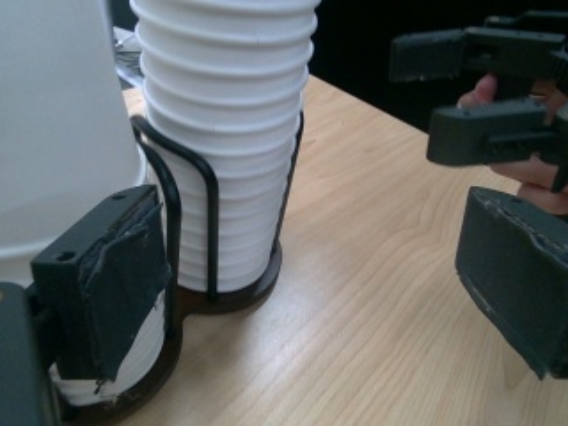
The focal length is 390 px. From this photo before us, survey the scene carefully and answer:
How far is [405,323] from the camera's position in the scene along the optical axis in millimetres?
291

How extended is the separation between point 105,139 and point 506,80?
7.96 inches

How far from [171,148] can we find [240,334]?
13.9 centimetres

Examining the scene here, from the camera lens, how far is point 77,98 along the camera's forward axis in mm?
118

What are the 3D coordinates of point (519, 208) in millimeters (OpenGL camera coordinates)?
(55, 1, -89)

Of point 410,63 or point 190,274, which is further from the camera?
point 190,274

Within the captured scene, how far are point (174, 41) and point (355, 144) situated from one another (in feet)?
1.117

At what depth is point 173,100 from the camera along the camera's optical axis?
179 millimetres

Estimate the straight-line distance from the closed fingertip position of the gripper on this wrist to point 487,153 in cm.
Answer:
8.4

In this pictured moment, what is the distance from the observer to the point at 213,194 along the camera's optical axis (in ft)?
0.650

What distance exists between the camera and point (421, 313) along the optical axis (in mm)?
301

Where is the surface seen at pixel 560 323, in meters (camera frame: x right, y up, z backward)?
(0.053, -0.021, -0.072)

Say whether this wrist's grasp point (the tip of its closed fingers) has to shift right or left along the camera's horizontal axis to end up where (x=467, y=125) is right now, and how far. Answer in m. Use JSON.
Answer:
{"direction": "right", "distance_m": 0.059}

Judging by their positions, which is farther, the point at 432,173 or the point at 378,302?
the point at 432,173

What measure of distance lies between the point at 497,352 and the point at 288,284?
6.50 inches

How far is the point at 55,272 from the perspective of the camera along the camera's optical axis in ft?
0.198

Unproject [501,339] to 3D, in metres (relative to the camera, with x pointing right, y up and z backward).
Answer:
(0.168, -0.098, -0.294)

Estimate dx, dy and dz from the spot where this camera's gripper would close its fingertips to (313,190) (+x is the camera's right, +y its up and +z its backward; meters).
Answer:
(0.019, 0.025, -0.281)

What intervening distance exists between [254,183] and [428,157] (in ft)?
0.309

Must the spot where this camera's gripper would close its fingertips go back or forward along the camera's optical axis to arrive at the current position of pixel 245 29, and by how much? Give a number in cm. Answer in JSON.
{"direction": "forward", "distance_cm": 4.4}

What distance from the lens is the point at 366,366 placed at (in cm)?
26.0

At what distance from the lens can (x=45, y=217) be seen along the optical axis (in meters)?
0.123

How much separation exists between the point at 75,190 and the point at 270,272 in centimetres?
18.3

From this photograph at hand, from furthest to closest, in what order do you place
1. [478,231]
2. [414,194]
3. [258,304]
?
[414,194] → [258,304] → [478,231]

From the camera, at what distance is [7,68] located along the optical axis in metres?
0.099

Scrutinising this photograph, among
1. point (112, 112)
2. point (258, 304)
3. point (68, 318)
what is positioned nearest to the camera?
point (68, 318)

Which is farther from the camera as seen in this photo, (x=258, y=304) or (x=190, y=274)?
(x=258, y=304)
